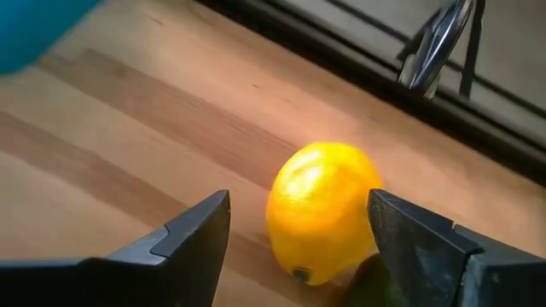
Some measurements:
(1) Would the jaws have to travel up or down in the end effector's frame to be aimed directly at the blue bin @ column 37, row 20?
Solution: To aim directly at the blue bin @ column 37, row 20, the end effector must shift, in its own frame, up.
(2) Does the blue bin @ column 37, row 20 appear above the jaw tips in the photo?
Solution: Yes.
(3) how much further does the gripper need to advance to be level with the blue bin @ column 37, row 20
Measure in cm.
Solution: Around 6.2 cm forward.
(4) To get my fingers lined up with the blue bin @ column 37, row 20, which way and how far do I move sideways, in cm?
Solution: 13.6 cm left to line up with the blue bin @ column 37, row 20.
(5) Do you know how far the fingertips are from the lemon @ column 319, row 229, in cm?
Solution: Approximately 1.2 cm.
